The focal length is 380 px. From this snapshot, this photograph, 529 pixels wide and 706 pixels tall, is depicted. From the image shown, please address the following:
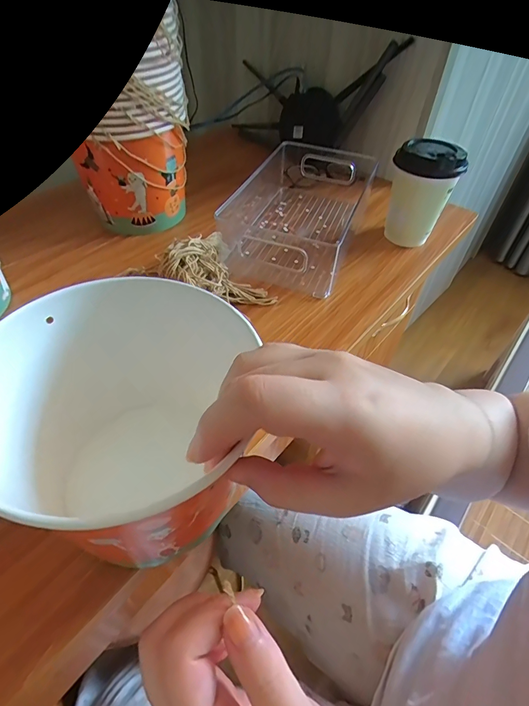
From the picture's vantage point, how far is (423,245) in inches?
21.98

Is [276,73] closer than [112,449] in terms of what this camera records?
No

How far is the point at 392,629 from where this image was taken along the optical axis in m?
0.411

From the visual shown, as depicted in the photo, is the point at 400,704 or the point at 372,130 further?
the point at 372,130

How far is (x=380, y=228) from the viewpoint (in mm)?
568

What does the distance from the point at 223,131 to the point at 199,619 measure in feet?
2.982

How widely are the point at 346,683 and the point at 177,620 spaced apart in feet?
1.246

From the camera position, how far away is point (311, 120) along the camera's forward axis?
672 mm

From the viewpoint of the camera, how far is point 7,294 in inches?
16.90

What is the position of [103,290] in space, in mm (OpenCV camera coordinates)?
(-114, -44, 269)

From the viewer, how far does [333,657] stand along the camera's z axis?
440 mm

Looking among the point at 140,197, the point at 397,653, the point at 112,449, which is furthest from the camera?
the point at 140,197

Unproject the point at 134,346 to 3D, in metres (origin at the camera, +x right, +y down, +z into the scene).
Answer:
(-0.111, -0.006, 0.325)

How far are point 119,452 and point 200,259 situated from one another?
0.205 metres

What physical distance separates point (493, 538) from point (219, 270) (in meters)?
0.611

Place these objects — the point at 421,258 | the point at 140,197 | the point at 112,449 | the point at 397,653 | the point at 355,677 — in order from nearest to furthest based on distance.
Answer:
the point at 112,449 → the point at 397,653 → the point at 355,677 → the point at 140,197 → the point at 421,258

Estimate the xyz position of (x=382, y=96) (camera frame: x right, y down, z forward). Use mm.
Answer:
(193, -420, 622)

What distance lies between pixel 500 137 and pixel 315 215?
1.131m

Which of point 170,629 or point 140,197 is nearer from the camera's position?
point 170,629

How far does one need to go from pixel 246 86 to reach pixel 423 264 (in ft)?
1.670

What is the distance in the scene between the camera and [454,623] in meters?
0.364

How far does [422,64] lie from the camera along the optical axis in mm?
564

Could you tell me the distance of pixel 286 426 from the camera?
145 millimetres
